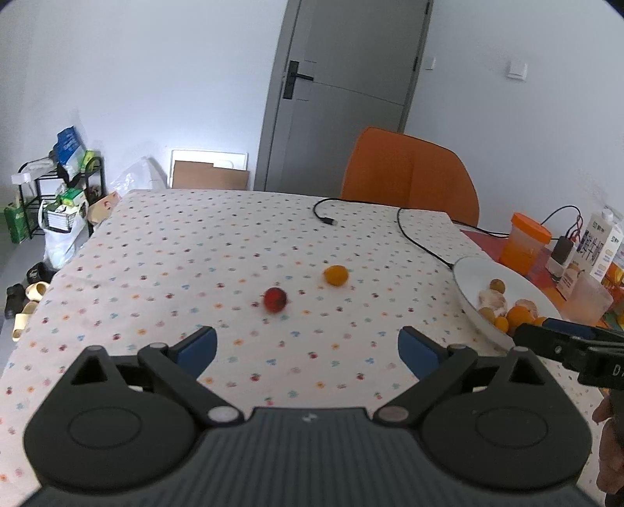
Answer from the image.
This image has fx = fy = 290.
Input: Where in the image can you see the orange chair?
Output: <409, 171>
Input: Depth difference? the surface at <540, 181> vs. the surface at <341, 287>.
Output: 45.7 centimeters behind.
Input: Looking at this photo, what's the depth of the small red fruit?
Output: That's 27.7 centimeters.
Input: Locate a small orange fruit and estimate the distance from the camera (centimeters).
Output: <335, 275>, 33.8 centimeters
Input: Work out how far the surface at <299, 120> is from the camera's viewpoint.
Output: 155.6 centimeters, roughly.
